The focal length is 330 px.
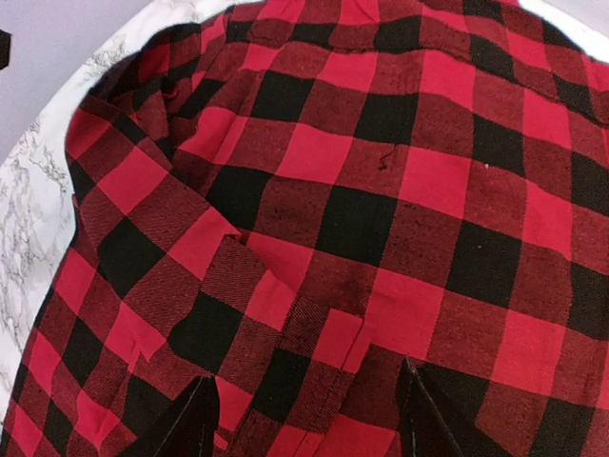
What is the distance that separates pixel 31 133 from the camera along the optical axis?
12.34 inches

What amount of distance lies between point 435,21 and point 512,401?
0.847 feet

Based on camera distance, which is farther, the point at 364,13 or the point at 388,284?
the point at 364,13

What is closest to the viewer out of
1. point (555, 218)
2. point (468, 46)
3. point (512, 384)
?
point (512, 384)

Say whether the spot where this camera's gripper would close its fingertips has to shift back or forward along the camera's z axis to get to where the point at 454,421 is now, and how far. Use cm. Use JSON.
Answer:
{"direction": "back", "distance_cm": 3.2}

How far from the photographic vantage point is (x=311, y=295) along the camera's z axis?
0.175 m

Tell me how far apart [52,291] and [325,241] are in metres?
0.228

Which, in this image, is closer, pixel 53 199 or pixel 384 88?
pixel 384 88

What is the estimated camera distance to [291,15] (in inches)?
10.22

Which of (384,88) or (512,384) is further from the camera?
(384,88)

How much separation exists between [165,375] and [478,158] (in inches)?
8.81

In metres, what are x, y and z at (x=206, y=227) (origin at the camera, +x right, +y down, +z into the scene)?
(-0.052, 0.000, 0.185)

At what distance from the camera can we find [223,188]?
20.8cm

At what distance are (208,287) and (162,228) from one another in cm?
5.2

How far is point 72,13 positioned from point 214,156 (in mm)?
360

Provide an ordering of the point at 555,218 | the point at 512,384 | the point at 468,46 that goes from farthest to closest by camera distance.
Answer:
1. the point at 468,46
2. the point at 555,218
3. the point at 512,384

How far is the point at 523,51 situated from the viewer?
19.8 centimetres

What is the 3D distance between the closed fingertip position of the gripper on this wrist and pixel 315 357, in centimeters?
5.8

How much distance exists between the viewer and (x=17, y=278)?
0.774ft

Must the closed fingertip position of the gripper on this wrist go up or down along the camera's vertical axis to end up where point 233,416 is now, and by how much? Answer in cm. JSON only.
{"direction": "down", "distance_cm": 4.9}

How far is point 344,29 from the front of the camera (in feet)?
0.792

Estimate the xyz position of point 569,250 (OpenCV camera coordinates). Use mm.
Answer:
(164, 15, 149)

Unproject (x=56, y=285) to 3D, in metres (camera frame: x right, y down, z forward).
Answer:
(-0.199, 0.049, 0.219)

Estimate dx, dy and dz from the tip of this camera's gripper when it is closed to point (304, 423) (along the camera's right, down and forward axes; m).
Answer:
(0.003, 0.049, 0.054)

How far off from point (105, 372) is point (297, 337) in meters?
0.143

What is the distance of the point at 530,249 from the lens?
155 mm

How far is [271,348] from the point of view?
6.06 inches
